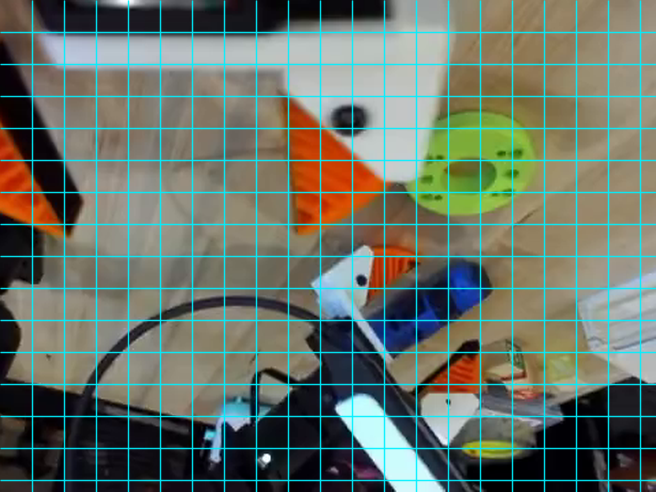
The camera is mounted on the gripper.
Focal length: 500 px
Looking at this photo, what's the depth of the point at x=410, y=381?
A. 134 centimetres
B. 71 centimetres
B
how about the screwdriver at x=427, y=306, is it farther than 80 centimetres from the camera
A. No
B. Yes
A
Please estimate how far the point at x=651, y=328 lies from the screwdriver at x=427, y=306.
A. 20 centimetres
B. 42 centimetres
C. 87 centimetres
A
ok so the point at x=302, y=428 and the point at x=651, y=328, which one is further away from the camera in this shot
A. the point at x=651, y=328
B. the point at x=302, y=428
A
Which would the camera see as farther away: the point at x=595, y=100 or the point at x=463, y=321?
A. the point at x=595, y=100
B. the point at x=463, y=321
B
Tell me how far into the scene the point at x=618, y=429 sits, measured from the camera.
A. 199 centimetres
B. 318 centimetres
B
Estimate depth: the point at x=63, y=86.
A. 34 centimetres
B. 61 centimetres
A
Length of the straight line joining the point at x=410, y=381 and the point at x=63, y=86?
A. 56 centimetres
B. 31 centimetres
A
